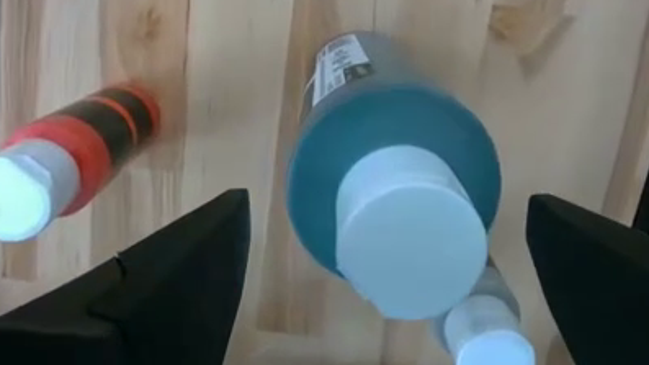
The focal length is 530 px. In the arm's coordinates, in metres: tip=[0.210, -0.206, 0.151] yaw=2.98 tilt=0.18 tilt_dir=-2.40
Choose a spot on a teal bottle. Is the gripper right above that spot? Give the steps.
Teal bottle: at (391, 182)
Spot straight below the gripper: (392, 213)
Gap right in the picture: about -0.002 m
Gap up in the picture: about 0.010 m
Picture right, in the arm's axes = (cos(yaw), sin(yaw)) = (cos(2.98), sin(2.98)) = (-0.987, 0.161)
Picture up, in the arm's axes = (-sin(yaw), cos(yaw)) = (-0.161, -0.987)
Move = gap right * picture right + gap up * picture up = -0.002 * (-0.987, 0.161) + 0.010 * (-0.161, -0.987) = (0.000, -0.010) m
Target = tip + move = (0.210, -0.206) + (0.000, -0.010) = (0.210, -0.216) m
Distance to move = sqrt(0.000^2 + (-0.010)^2) = 0.010 m
Lined up (within 0.02 m)? 0.010 < 0.02, so yes
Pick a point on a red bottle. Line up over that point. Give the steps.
Red bottle: at (61, 156)
Spot straight below the gripper: (392, 213)
Gap right in the picture: about -0.093 m
Gap up in the picture: about -0.004 m
Picture right, in the arm's axes = (cos(yaw), sin(yaw)) = (cos(2.98), sin(2.98)) = (-0.987, 0.161)
Picture up, in the arm's axes = (-sin(yaw), cos(yaw)) = (-0.161, -0.987)
Move = gap right * picture right + gap up * picture up = -0.093 * (-0.987, 0.161) + (-0.004) * (-0.161, -0.987) = (0.092, -0.011) m
Target = tip + move = (0.210, -0.206) + (0.092, -0.011) = (0.302, -0.217) m
Distance to move = sqrt(0.092^2 + (-0.011)^2) = 0.093 m
Lined up before moving (within 0.02 m)? 0.093 >= 0.02, so no
